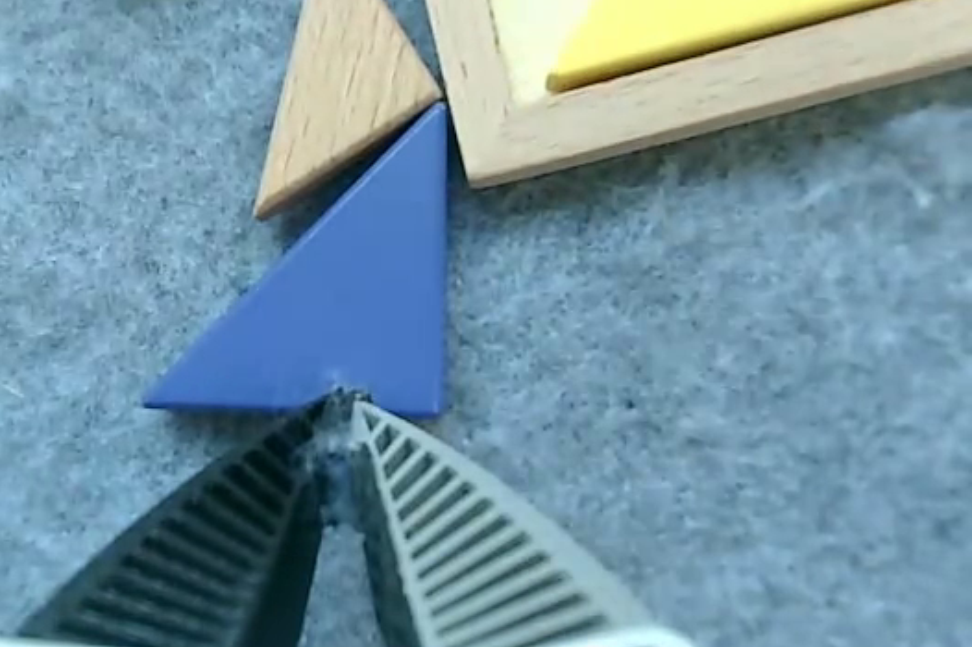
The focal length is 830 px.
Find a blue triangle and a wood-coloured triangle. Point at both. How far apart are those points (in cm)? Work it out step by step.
Blue triangle: at (346, 292), depth ~ 12.2 cm
Wood-coloured triangle: at (346, 71), depth ~ 12.5 cm
Gap in the image plane ~ 3.3 cm
Depth gap = 12.5 - 12.2 = 0.3 cm
Total distance = sqrt(gap in the image plane**2 + depth gap**2) = sqrt(3.3**2 + 0.3**2) = 3.3 cm
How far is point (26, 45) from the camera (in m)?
0.14
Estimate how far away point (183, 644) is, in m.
0.08
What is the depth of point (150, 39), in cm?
13.9
